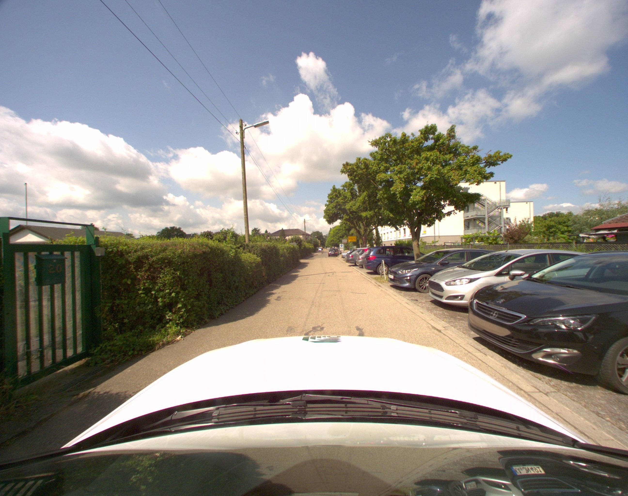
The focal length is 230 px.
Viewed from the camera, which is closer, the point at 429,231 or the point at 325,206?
the point at 325,206

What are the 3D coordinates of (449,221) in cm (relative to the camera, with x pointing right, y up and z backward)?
(2202, 420, -3945)

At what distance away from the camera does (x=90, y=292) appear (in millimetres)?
3685

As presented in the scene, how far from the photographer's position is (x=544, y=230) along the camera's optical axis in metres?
25.2

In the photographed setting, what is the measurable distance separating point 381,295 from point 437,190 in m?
5.50

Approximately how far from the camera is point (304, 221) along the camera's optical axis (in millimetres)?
47635

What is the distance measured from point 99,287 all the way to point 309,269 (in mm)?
14549

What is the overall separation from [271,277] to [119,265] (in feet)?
23.4

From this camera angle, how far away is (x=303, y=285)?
974 centimetres

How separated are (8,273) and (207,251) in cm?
269

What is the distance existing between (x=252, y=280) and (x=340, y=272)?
316 inches

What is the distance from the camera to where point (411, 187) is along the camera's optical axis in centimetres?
935

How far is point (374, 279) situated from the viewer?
1119 centimetres

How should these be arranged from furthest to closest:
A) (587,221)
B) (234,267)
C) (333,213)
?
(333,213), (587,221), (234,267)

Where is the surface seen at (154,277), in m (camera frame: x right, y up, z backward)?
(-3.14, -0.60, -4.51)

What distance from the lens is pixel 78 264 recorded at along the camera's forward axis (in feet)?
11.6

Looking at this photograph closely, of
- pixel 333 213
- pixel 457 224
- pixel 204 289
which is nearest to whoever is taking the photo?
pixel 204 289

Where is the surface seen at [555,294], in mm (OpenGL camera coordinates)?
(3008, -595, -2977)

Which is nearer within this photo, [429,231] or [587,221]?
[587,221]

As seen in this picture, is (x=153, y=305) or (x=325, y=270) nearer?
(x=153, y=305)

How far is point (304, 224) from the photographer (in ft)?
156

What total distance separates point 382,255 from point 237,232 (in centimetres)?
787

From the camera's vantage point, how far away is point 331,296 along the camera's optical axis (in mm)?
7475
